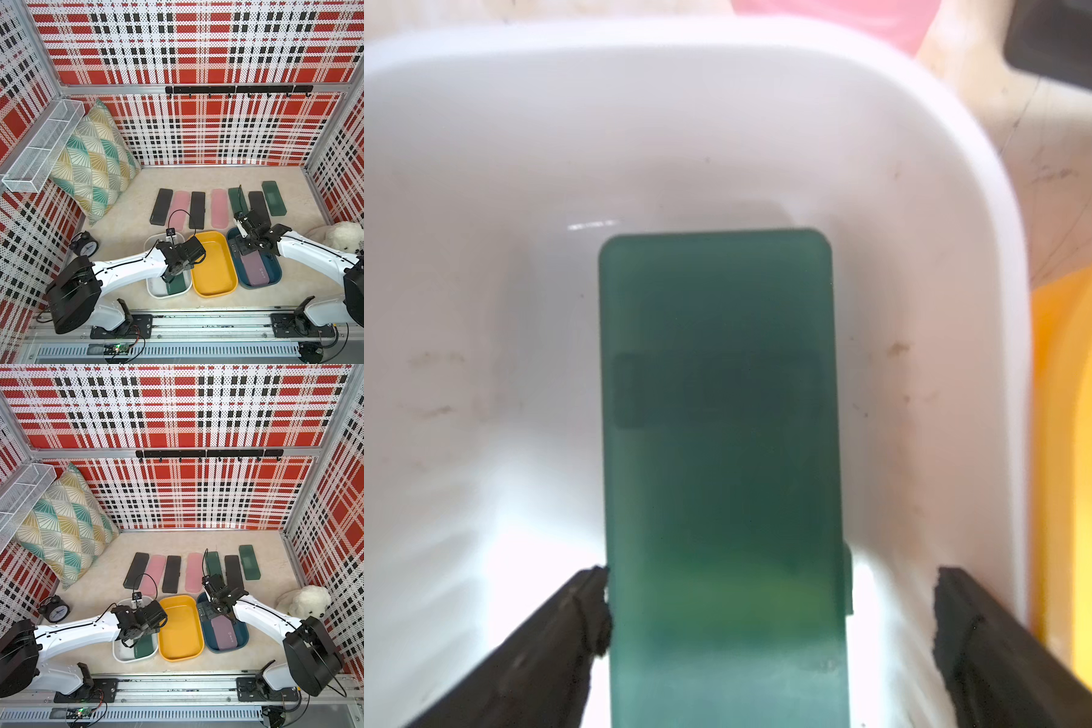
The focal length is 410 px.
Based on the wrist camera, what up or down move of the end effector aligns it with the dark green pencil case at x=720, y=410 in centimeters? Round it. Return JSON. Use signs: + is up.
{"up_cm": 3}
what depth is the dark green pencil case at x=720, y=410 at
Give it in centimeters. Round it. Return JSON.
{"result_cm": 11}
